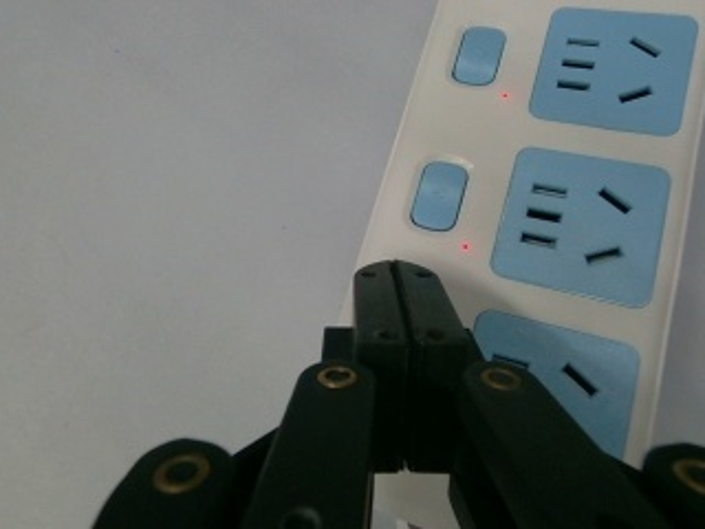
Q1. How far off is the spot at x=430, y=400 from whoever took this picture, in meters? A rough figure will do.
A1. The camera is 0.07 meters from the spot at x=430, y=400.

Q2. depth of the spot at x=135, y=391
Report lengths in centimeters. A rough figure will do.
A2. Estimated at 15 centimeters.

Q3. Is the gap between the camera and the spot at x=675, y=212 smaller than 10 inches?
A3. yes

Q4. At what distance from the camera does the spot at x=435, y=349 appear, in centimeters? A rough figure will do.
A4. Roughly 7 centimeters.

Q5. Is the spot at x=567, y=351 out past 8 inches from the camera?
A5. no

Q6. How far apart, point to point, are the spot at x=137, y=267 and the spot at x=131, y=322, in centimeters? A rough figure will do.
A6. Straight line: 2 centimeters.

